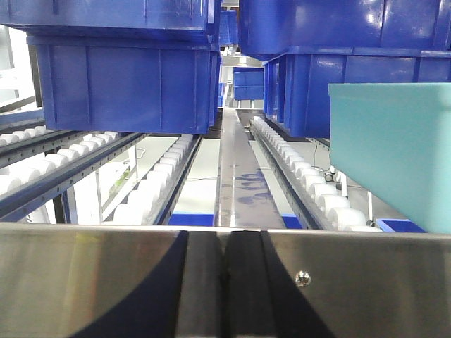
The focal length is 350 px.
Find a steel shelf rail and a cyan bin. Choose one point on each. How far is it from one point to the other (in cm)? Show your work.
Steel shelf rail: at (92, 275), depth ≈ 18.5 cm
Cyan bin: at (391, 155), depth ≈ 29.4 cm
Gap in the image plane ≈ 22.0 cm
Depth gap = 29.4 - 18.5 = 10.9 cm
Distance = sqrt(gap in the image plane^2 + depth gap^2) = sqrt(22.0^2 + 10.9^2) = 24.6 cm
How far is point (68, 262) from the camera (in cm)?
18.5
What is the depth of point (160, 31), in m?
0.542
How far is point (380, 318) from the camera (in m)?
0.181
